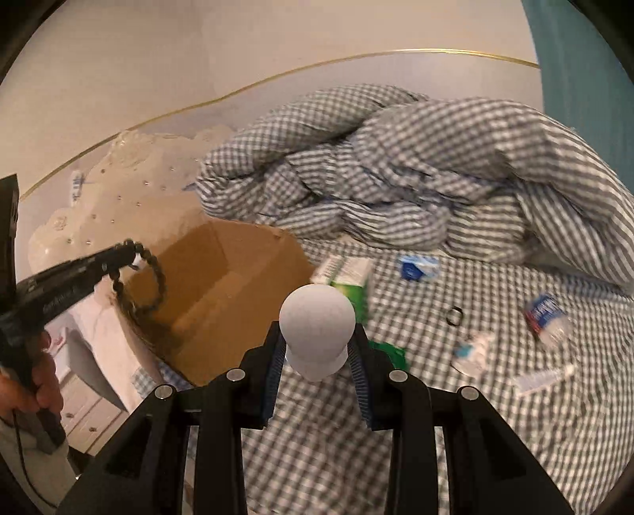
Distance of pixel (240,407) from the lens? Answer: 6.4 cm
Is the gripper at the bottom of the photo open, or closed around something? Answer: Closed around something
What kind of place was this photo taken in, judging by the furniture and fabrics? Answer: On a bed in a bedroom
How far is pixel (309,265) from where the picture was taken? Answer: 42.3 cm
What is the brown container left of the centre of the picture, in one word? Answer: Box
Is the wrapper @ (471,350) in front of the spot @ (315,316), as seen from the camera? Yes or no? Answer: no
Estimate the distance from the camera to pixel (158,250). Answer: 42.7 cm
